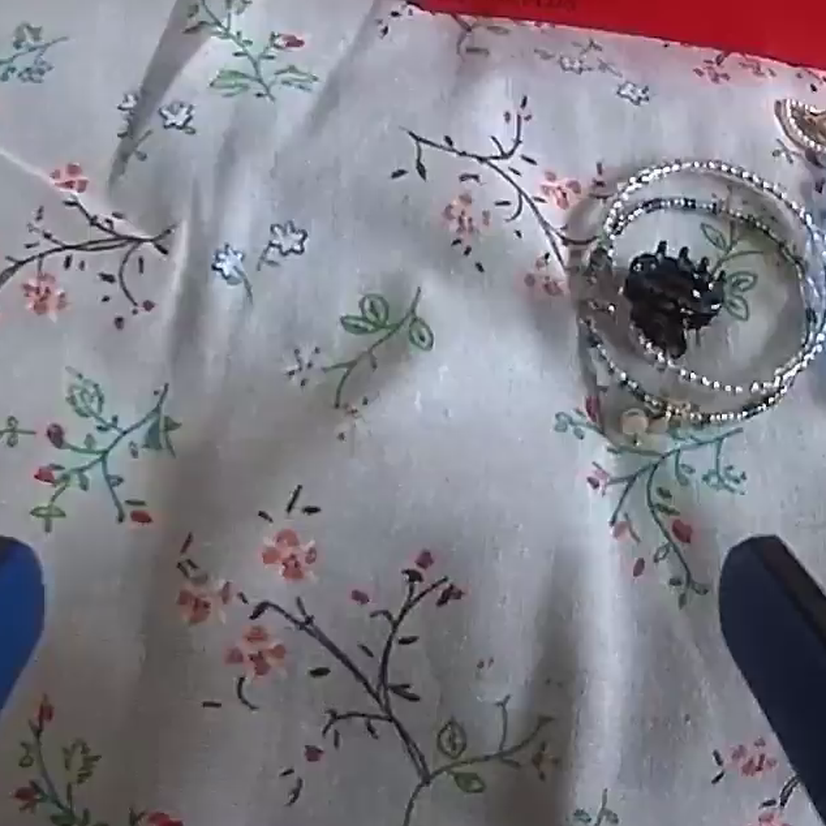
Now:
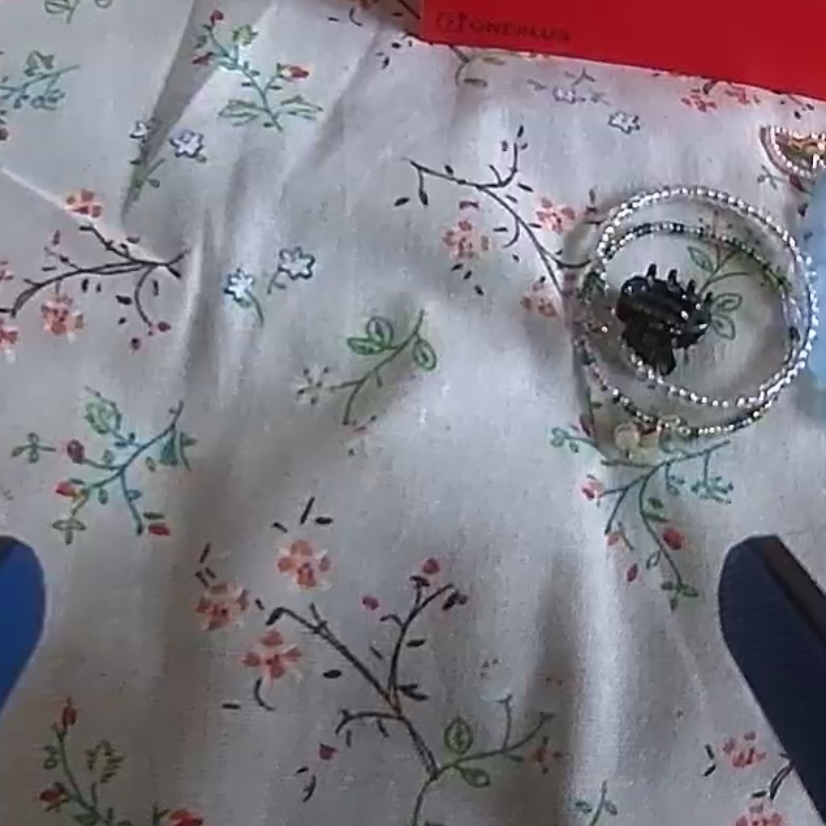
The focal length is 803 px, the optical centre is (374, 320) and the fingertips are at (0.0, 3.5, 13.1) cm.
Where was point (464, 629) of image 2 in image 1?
[459, 627]
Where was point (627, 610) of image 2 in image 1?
[632, 607]
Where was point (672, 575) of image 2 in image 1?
[682, 570]
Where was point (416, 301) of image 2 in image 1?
[413, 278]
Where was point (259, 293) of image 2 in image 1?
[249, 270]
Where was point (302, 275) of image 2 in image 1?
[294, 251]
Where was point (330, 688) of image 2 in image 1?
[317, 687]
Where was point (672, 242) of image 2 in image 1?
[684, 218]
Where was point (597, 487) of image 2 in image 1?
[602, 476]
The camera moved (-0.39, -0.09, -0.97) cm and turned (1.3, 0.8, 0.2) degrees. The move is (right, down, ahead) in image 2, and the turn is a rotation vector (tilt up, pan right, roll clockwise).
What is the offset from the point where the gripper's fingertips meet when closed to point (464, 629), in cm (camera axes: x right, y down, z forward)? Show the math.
Same point in image 1: (459, 627)
Lens distortion: too large to triangulate
Depth by eye ≈ 15.5 cm
Right of the camera ≈ 1.8 cm
Down from the camera ≈ 6.3 cm
Offset = (right, down, depth) − fingertips = (1.8, 6.3, 15.5) − (0.0, 3.5, 13.1) = (1.8, 2.8, 2.4) cm
Would closing now pinch that exact spot? no
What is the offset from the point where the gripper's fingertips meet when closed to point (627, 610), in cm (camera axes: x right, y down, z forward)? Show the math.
Same point in image 1: (632, 607)
Lens distortion: too large to triangulate
Depth by eye ≈ 15.8 cm
Right of the camera ≈ 5.4 cm
Down from the camera ≈ 6.2 cm
Offset = (right, down, depth) − fingertips = (5.4, 6.2, 15.8) − (0.0, 3.5, 13.1) = (5.4, 2.7, 2.7) cm
Would closing now pinch that exact spot? no
